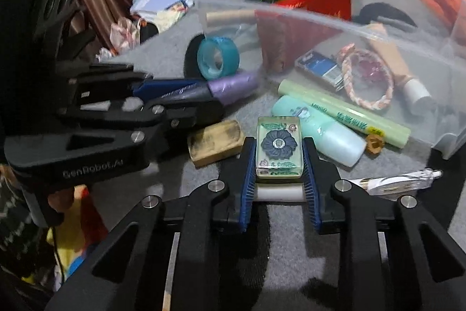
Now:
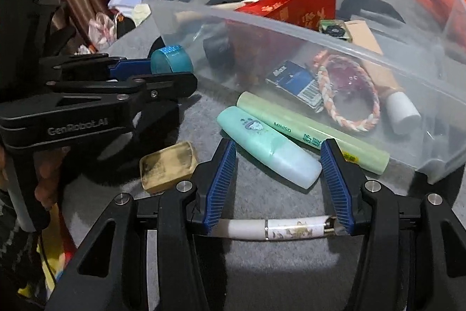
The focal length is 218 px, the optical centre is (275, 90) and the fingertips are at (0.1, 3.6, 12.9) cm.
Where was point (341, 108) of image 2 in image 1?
[360, 92]
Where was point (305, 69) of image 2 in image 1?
[330, 59]
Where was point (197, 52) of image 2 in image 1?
[242, 43]
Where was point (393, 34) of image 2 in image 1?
[408, 36]
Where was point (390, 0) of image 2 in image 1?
[404, 8]
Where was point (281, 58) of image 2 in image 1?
[309, 48]
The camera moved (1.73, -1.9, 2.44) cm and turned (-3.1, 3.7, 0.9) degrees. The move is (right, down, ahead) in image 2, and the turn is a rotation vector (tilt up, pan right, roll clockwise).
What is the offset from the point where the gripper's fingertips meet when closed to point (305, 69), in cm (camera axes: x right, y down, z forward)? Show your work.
In image 1: (330, 59)
Lens distortion: too large to triangulate
Estimated depth ≈ 11.0 cm
Right of the camera = (x - centre x) · depth / focal length = (305 - 275) · 11.0 / 218 = 1.5 cm
Down from the camera = (y - centre y) · depth / focal length = (69 - 90) · 11.0 / 218 = -1.1 cm
Offset = (right, down, depth) - fingertips = (1.5, -1.1, 11.0) - (0.1, 3.6, 12.9) = (1.4, -4.7, -1.9) cm
Between the fingers? no
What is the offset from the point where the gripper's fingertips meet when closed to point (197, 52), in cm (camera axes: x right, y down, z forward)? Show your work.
In image 1: (242, 43)
Lens distortion: too large to triangulate
Estimated depth ≈ 15.7 cm
Right of the camera ≈ -6.0 cm
Down from the camera ≈ -2.9 cm
Offset = (right, down, depth) - fingertips = (-6.0, -2.9, 15.7) - (0.1, 3.6, 12.9) = (-6.1, -6.5, 2.8) cm
Between the fingers? no
